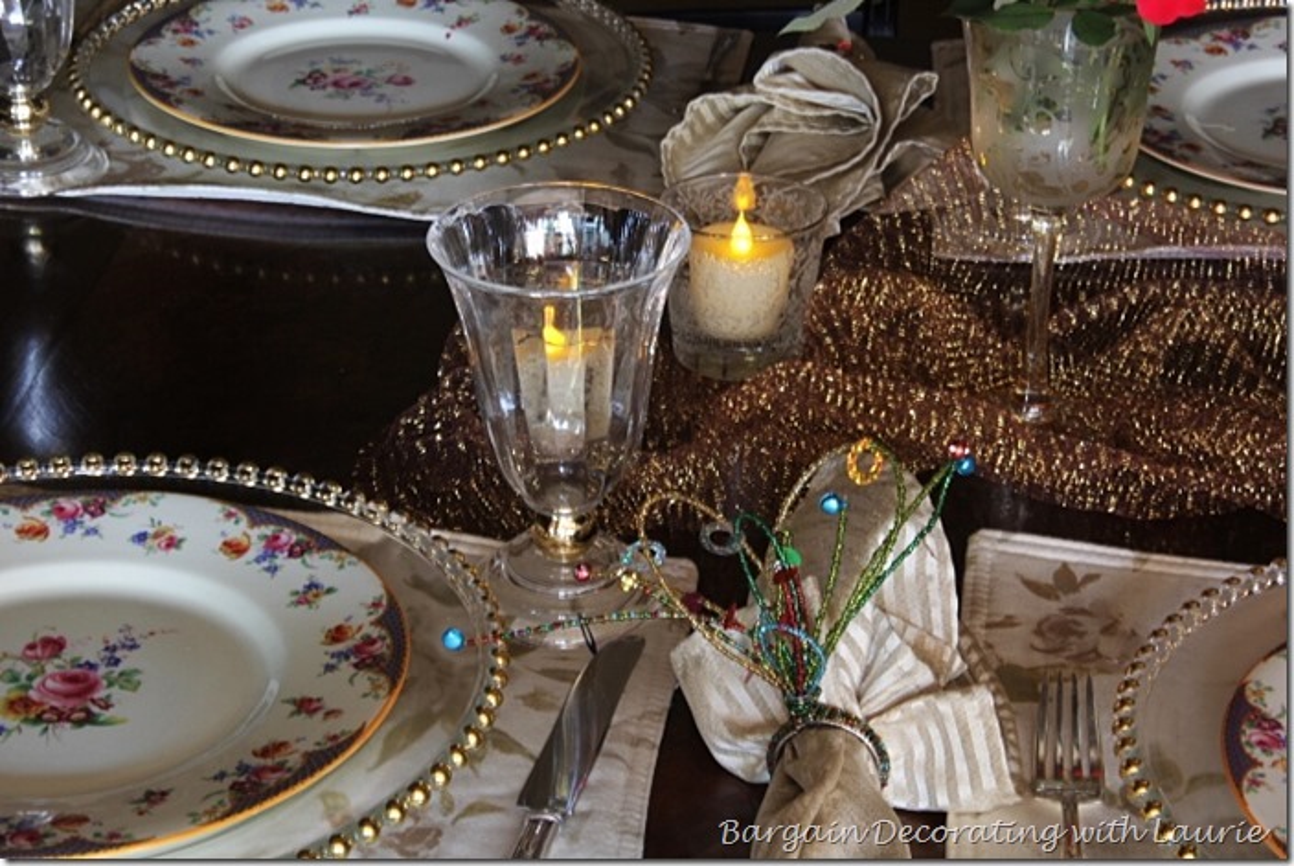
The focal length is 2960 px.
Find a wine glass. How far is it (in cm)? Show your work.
Position in the image: (559, 374)
Opposite edges: (559, 182), (559, 646)
Size in the image = 646 − 182 = 464 px
True size ≈ 22.1 cm
Depth = focal length × true size ÷ size in the image = 2960 × 22.1 ÷ 464 = 141.0 cm
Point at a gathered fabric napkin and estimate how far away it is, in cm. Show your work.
Position in the image: (866, 686)
Opposite edges: (844, 855), (881, 484)
Size in the image = √((881 − 844)² + (855 − 484)²) = 373 px
True size ≈ 16.4 cm
Depth = focal length × true size ÷ size in the image = 2960 × 16.4 ÷ 373 = 130.1 cm
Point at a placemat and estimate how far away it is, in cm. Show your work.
Position in the image: (1061, 633)
Opposite edges: (1032, 857), (1083, 545)
Size in the image = √((1083 − 1032)² + (857 − 545)²) = 316 px
True size ≈ 15.1 cm
Depth = focal length × true size ÷ size in the image = 2960 × 15.1 ÷ 316 = 141.4 cm
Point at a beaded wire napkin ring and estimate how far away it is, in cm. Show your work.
Position in the image: (782, 587)
Opposite edges: (447, 646), (973, 469)
Size in the image = √((973 − 447)² + (646 − 469)²) = 555 px
True size ≈ 24.5 cm
Depth = focal length × true size ÷ size in the image = 2960 × 24.5 ÷ 555 = 130.7 cm
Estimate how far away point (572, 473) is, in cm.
141.3
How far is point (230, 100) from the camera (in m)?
1.854
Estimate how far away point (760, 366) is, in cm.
161.1
